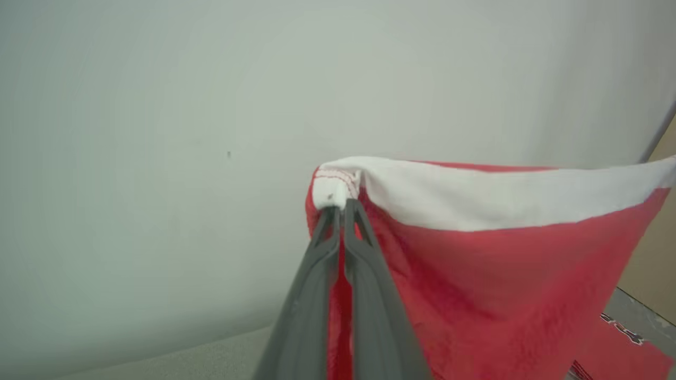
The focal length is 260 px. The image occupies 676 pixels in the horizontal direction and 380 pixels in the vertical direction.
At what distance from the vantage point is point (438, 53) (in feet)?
1.440

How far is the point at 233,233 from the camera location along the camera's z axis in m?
0.436

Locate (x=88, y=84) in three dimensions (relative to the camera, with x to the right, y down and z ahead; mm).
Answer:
(-290, -123, 288)

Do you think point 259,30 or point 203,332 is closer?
point 259,30

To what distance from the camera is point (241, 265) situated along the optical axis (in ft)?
1.530

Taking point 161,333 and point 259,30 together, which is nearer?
point 259,30

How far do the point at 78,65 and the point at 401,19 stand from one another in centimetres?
42.1

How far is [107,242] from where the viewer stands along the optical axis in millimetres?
363

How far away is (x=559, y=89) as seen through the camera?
0.598 metres

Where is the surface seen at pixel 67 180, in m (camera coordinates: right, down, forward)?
(-0.348, -0.012, 0.315)

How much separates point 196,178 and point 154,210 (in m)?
0.078

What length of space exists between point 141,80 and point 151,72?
15mm

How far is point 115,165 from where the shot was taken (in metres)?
0.331

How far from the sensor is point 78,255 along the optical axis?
352 millimetres

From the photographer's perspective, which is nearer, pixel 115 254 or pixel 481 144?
pixel 115 254

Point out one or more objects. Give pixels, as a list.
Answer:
- garment [476,254]

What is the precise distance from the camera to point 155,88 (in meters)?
0.316

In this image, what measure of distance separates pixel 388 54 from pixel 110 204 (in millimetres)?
463
